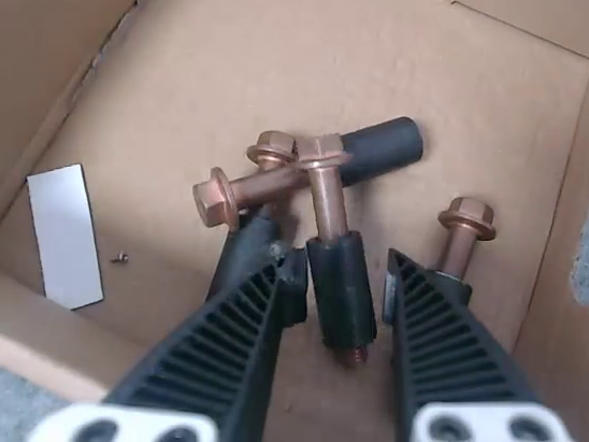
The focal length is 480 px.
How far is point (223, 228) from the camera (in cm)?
17.6
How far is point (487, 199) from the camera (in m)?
0.190
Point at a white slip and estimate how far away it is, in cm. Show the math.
Location: (65, 236)
Opposite edges: (54, 170), (77, 308)
Size in the image = sqrt((77 - 54)**2 + (308 - 170)**2) = 140 px
Actual size ~ 5.0 cm
Distance = focal length * actual size / size in the image = 480 * 5.0 / 140 = 17.1 cm
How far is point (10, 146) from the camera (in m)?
0.162
